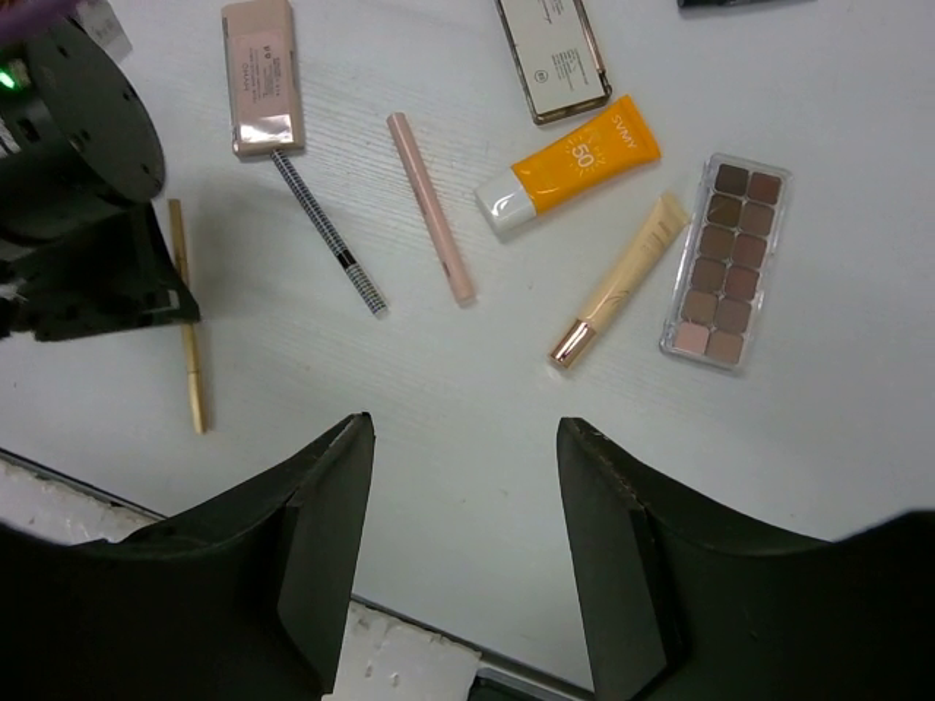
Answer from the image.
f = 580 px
Operator: A vertical partition drawn in the image halfway between the orange tube @ (577, 164) and the long brown eyeshadow palette splits the picture in two. Which part holds the long brown eyeshadow palette: left or right?
Robot: right
Operator: Scanning the image column by column from left to right, which do you reach first, the black-and-white checked pencil @ (329, 234) or the long brown eyeshadow palette?
Robot: the black-and-white checked pencil
Operator: Is nudging the dark-edged rectangular compact to the right in the camera frame the way to close the gap between it and the gripper?
Robot: no
Operator: Which is nearer to bumping into the bottom border of the picture: the dark-edged rectangular compact or the beige gold-capped tube @ (620, 281)?
Robot: the beige gold-capped tube
Operator: Sweeping a vertical line from the image's left edge toward its right, would it reach the pale pink pencil @ (430, 208) before the beige gold-capped tube @ (620, 281)?
Robot: yes
Operator: If I nudge the orange tube @ (577, 164) horizontally to increase its separation from the gripper, does it move right or left?
Robot: right
